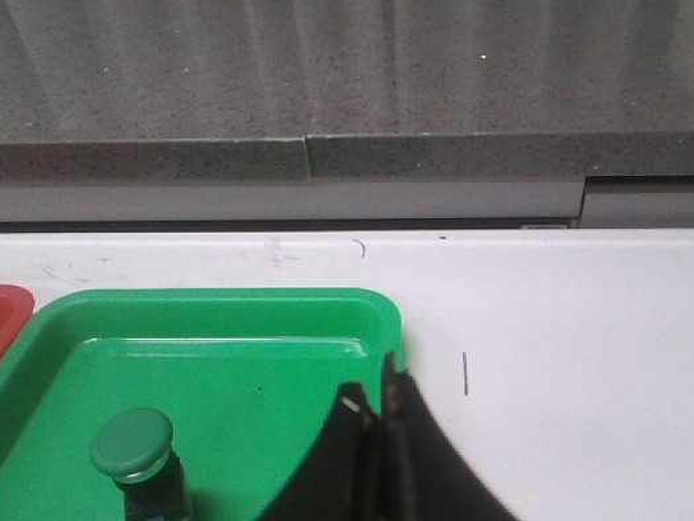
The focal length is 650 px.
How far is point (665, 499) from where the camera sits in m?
0.346

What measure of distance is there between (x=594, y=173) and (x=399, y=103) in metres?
0.170

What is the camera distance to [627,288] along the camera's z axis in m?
0.481

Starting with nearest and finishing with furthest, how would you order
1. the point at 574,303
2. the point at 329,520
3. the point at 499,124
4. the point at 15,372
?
1. the point at 329,520
2. the point at 15,372
3. the point at 574,303
4. the point at 499,124

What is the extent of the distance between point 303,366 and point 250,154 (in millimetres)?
188

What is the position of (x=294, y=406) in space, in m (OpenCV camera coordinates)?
(-0.033, 0.093, 0.415)

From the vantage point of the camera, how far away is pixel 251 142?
0.523 m

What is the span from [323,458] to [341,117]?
0.481 m

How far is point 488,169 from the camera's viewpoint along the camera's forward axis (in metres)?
0.517

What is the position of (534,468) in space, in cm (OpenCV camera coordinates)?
(10.6, 11.8, 36.9)

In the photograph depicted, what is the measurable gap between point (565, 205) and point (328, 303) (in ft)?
0.756

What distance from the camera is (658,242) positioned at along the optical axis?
0.523 metres

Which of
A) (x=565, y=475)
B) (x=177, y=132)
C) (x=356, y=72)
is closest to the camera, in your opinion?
(x=565, y=475)

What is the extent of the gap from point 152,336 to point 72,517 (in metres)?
0.141

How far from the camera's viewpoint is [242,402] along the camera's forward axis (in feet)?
1.383

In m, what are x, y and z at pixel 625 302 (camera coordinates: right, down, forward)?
(0.202, 0.030, 0.469)

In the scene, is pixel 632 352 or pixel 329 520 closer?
pixel 329 520

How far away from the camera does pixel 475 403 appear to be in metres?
0.409

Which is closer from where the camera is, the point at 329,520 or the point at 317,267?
the point at 329,520

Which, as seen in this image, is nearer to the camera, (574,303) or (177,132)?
(574,303)

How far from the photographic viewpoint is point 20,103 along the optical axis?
0.622 metres

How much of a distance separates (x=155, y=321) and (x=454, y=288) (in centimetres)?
22.2

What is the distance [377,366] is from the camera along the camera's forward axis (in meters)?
0.416
